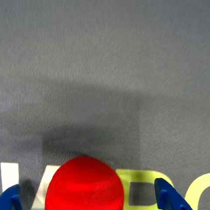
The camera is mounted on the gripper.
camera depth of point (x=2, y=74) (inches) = 4.0
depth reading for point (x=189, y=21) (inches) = 4.9
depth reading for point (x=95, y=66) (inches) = 4.3
